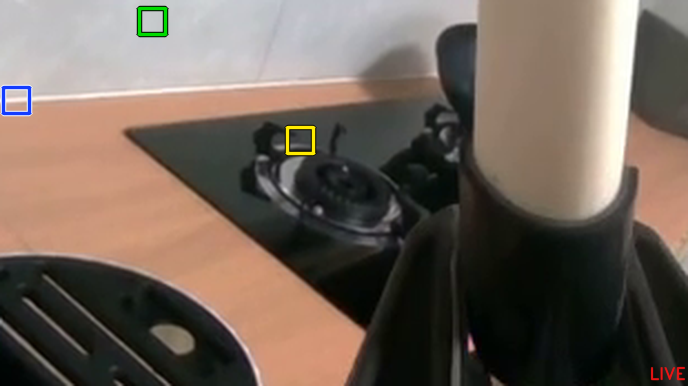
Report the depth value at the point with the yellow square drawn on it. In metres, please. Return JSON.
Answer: {"value_m": 0.910}
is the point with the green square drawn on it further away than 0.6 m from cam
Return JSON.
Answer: {"value": true}
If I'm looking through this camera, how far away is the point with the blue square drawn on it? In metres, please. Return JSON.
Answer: {"value_m": 0.820}
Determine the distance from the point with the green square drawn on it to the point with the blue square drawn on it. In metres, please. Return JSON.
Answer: {"value_m": 0.160}
